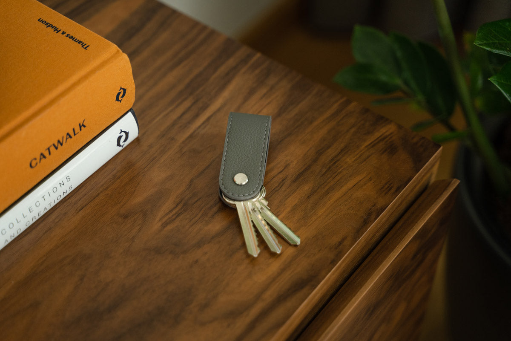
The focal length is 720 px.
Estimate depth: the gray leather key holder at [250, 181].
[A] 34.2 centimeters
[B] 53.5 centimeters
B
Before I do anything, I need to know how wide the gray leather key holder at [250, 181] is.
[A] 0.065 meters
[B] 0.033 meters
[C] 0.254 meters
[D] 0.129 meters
B
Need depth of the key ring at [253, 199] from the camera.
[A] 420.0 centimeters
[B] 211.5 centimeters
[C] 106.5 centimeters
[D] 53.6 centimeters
D
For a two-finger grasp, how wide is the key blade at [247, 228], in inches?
0.3 inches
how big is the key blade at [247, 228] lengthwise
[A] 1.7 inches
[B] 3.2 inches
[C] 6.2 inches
A
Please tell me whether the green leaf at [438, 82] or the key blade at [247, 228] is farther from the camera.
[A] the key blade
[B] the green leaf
B
